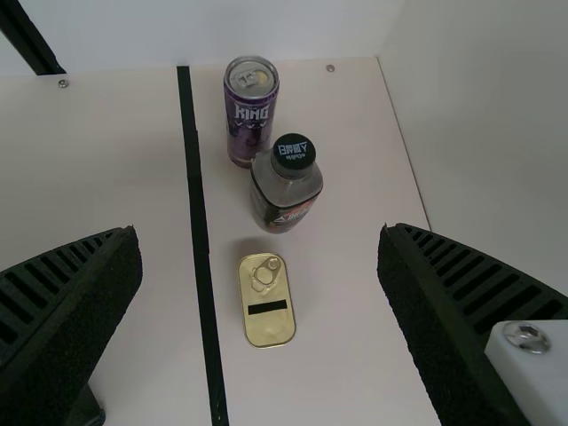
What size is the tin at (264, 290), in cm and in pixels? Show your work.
Actual size ≈ 10.0 cm
Edge pixels: (260, 254), (272, 346)
Size in pixels = √((272 − 260)² + (346 − 254)²) = 93 px
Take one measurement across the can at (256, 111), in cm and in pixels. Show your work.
Actual size ≈ 5.0 cm
Edge pixels: (226, 111), (273, 111)
Size in pixels = 273 − 226 = 47 px
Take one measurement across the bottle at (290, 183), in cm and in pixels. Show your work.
Actual size ≈ 7.0 cm
Edge pixels: (252, 183), (322, 183)
Size in pixels = 322 − 252 = 70 px
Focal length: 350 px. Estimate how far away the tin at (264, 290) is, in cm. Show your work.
Depth = focal length × actual size / size in pixels = 350 × 10.0 / 93 = 37.6 cm
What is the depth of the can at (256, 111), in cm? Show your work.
Depth = focal length × actual size / size in pixels = 350 × 5.0 / 47 = 37.2 cm
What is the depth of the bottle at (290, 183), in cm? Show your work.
Depth = focal length × actual size / size in pixels = 350 × 7.0 / 70 = 35.0 cm
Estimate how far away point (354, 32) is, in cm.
52.3
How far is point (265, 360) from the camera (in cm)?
40.4
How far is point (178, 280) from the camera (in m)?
0.422
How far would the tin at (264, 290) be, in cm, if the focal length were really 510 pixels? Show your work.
Depth = focal length × actual size / size in pixels = 510 × 10.0 / 93 = 54.8 cm
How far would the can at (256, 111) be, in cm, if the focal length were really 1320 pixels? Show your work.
Depth = focal length × actual size / size in pixels = 1320 × 5.0 / 47 = 140.4 cm
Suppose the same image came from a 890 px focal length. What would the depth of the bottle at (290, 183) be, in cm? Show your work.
Depth = focal length × actual size / size in pixels = 890 × 7.0 / 70 = 89.0 cm
